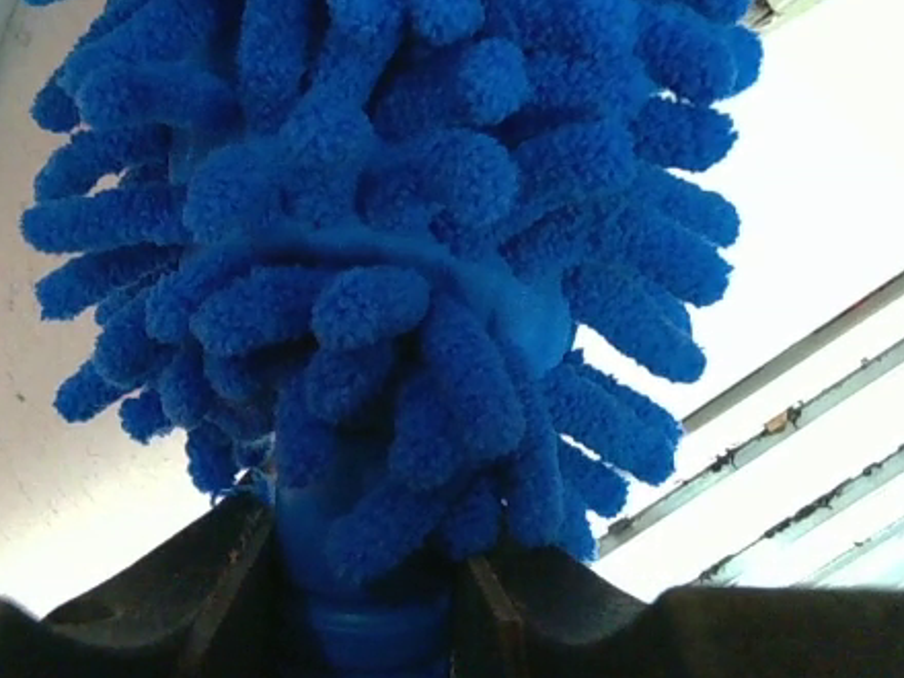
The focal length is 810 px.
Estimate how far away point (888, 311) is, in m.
0.236
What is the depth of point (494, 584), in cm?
8.5
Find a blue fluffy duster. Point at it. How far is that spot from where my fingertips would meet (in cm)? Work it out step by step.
Where the fingertips would meet: at (360, 462), depth ≈ 14.9 cm
Blue fluffy duster: at (385, 114), depth ≈ 9.5 cm
Forward = object depth - fingertip depth = 9.5 - 14.9 = -5.4 cm
Right of the fingertips ≈ 0.4 cm
Down from the fingertips ≈ -4.7 cm
Straight-line distance = sqrt(forward^2 + right^2 + down^2) = sqrt((-5.4)^2 + 0.4^2 + (-4.7)^2) = 7.2 cm
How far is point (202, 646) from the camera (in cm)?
6.4
